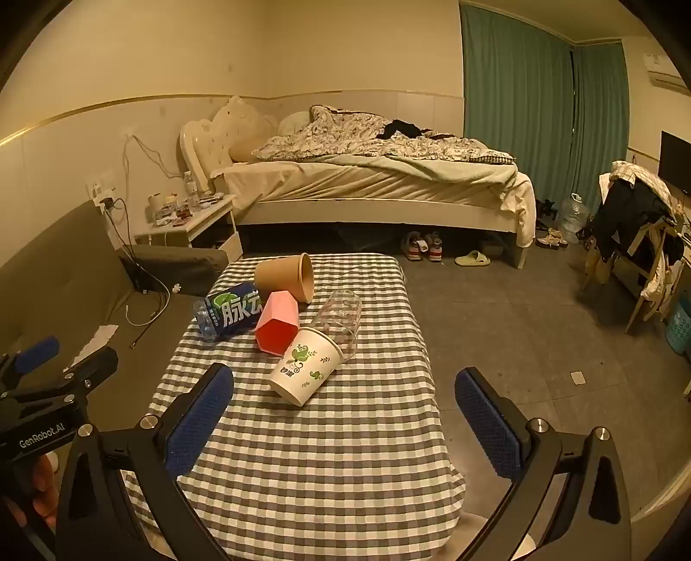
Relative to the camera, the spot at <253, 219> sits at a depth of 59.4 in.
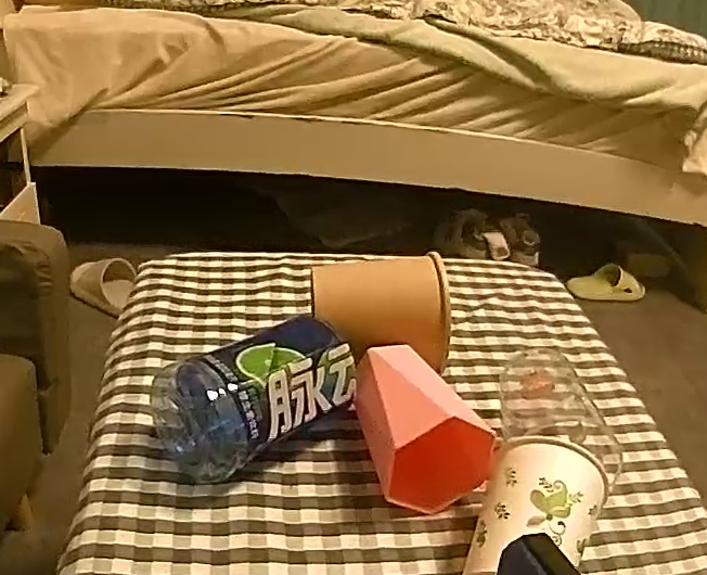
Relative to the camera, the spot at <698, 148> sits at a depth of 58.7 in.
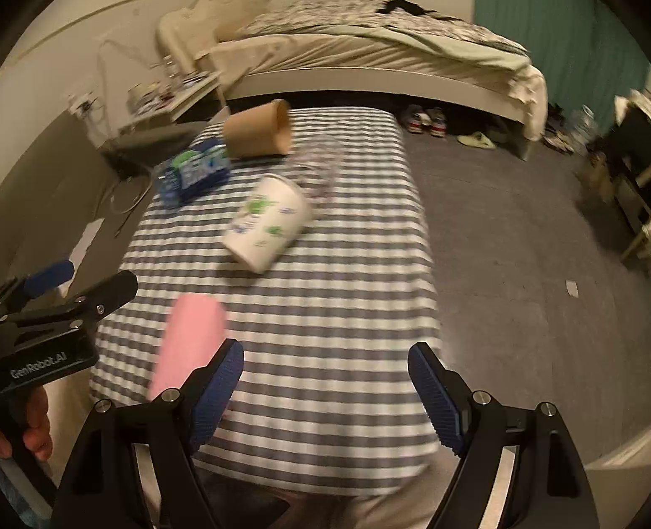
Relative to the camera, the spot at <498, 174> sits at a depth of 43.1 in.
